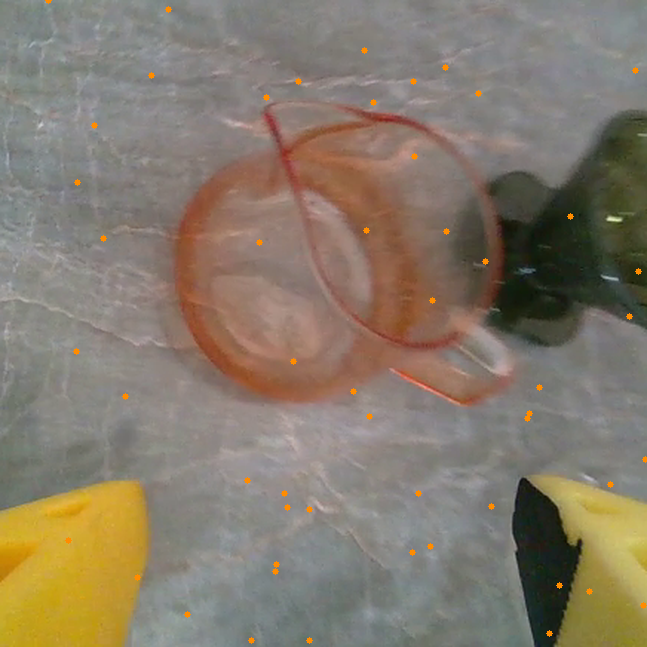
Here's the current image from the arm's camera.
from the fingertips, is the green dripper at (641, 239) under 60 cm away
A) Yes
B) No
A) Yes
